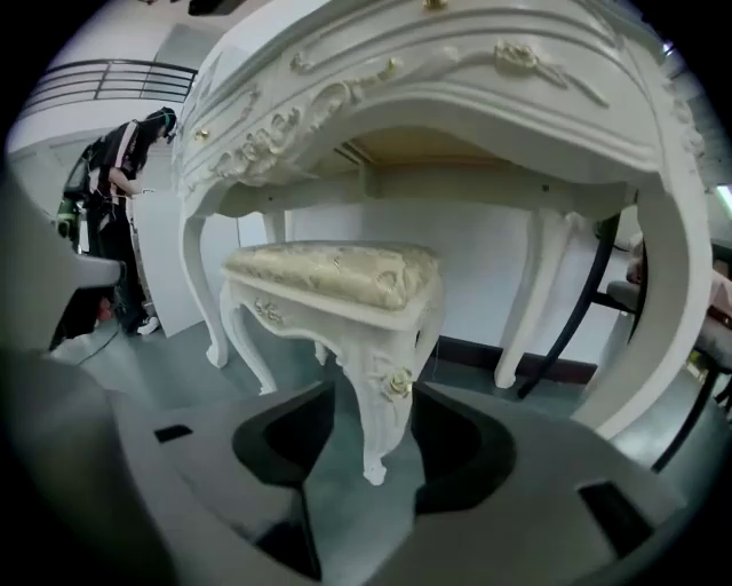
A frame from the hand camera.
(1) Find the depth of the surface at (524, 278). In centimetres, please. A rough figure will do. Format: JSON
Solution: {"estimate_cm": 39}
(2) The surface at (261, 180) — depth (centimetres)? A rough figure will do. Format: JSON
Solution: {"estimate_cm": 18}
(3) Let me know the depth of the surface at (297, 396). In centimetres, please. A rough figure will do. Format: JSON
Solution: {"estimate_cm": 8}
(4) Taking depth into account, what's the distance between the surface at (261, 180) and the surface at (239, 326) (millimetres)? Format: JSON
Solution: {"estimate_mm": 280}
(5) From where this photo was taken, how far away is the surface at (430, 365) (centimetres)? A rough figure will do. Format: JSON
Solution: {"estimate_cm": 57}
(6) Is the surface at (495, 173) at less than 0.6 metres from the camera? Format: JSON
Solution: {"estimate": true}
